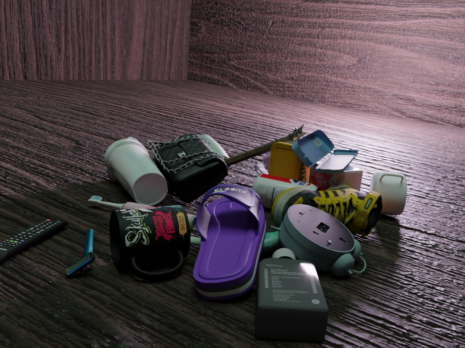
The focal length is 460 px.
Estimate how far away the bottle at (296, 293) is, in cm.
62.3
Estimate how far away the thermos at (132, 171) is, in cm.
98.6
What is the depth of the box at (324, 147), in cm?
102.8
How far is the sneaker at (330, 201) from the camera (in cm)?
86.9
